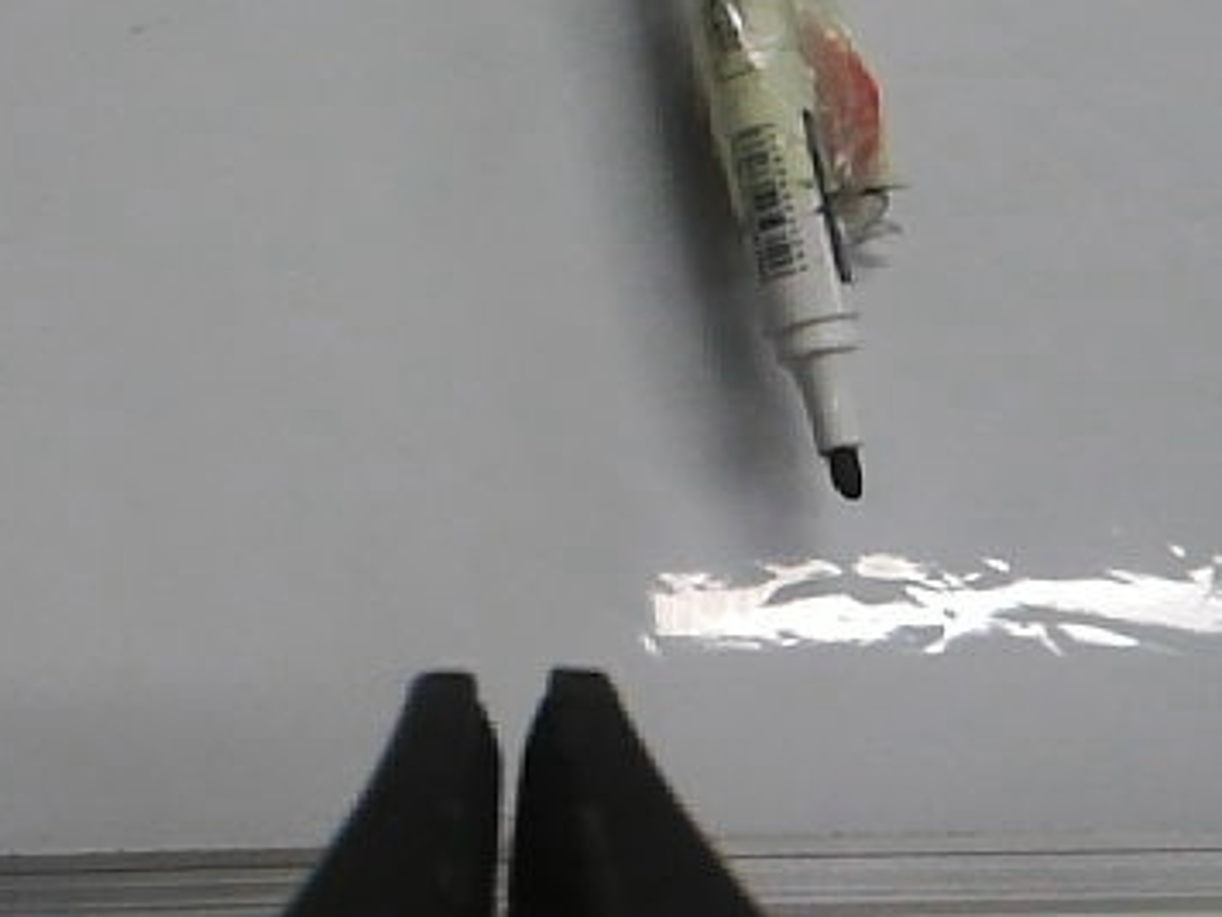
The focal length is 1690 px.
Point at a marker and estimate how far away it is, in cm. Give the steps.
Location: (750, 73)
Edges: (702, 88), (809, 65)
Size in pixels = √((809 − 702)² + (88 − 65)²) = 109 px
True size ≈ 1.7 cm
Distance = focal length × true size ÷ size in pixels = 1690 × 1.7 ÷ 109 = 26.4 cm
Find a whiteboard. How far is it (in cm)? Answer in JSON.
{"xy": [32, 176], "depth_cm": 28.8}
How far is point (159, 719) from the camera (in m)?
0.27
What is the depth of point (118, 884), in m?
0.26
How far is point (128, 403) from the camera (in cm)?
27.9
